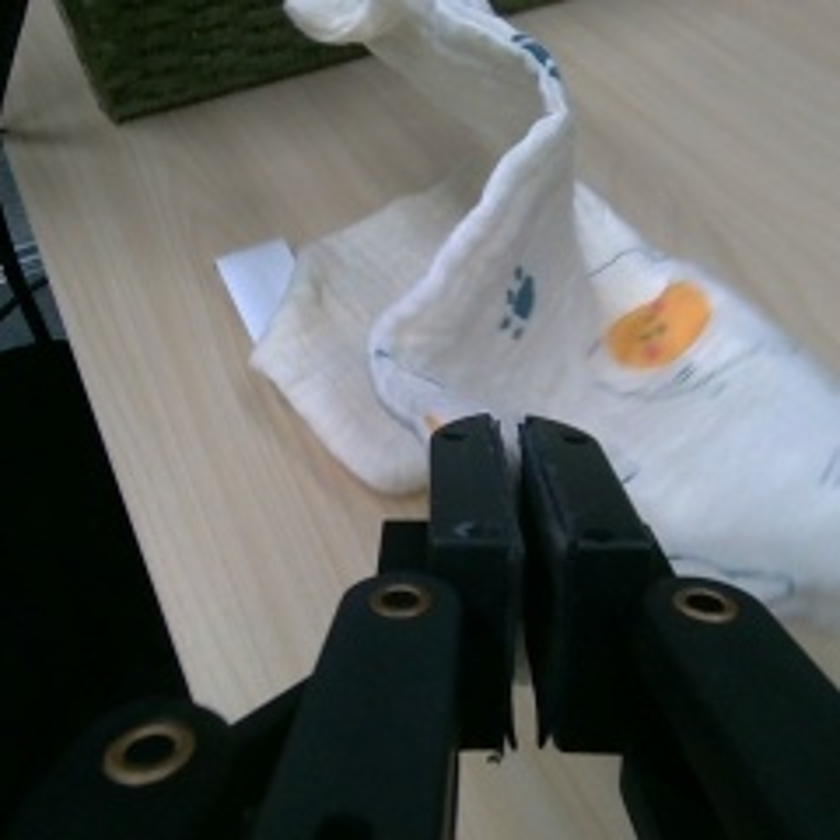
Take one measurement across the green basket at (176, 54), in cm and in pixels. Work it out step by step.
Physical size ≈ 13.3 cm
Edge pixels: (82, 61), (344, 61)
Size in the image = 344 - 82 = 262 px
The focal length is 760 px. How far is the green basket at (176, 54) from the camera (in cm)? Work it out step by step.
Distance = focal length × physical size / size in the image = 760 × 13.3 / 262 = 38.6 cm
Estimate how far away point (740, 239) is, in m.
0.318
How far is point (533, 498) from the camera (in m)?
0.088
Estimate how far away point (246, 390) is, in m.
0.274
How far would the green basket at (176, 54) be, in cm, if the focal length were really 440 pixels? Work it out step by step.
Distance = focal length × physical size / size in the image = 440 × 13.3 / 262 = 22.3 cm
